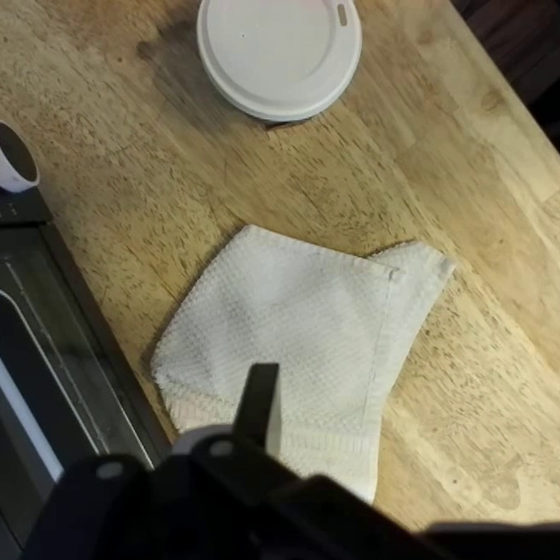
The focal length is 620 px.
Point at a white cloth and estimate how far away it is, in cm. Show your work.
Position in the image: (311, 308)
Edge pixels: (185, 298), (398, 373)
Apparent size = sqrt((398 - 185)**2 + (373 - 298)**2) = 226 px
True size ~ 17.0 cm
Depth = focal length * true size / apparent size = 620 * 17.0 / 226 = 46.6 cm
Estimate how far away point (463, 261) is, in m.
0.485
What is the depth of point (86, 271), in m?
0.460
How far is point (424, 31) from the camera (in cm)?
46.4
